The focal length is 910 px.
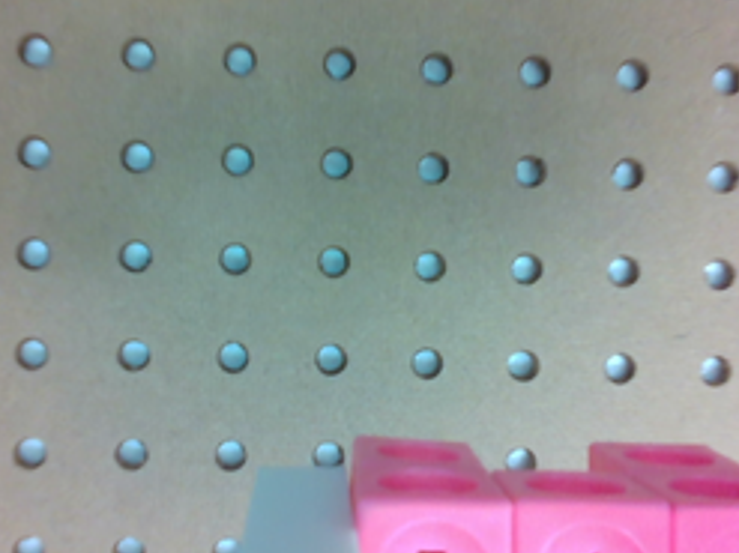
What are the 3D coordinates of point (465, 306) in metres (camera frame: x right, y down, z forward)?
(0.025, 0.008, 0.241)

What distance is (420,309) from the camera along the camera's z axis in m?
0.240

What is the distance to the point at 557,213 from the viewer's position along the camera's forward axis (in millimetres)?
242

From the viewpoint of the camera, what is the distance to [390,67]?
0.772ft

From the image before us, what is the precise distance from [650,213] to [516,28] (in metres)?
0.060

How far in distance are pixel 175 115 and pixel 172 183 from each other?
0.057ft

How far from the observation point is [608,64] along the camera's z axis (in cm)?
24.1

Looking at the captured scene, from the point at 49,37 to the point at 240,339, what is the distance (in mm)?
90

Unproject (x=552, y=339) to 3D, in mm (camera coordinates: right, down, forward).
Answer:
(48, 16, 244)

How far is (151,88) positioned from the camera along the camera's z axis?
0.230m

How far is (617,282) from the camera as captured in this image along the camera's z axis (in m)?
0.247

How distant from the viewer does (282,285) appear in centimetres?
23.6

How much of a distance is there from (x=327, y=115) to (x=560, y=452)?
0.108 meters

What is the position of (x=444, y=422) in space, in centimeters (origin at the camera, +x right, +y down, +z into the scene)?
(2.0, 3.8, 24.3)

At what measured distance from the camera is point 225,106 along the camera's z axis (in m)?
0.232

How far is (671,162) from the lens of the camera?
24.5 cm

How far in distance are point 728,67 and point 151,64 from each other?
15.0cm

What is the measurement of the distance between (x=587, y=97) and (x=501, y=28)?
29mm
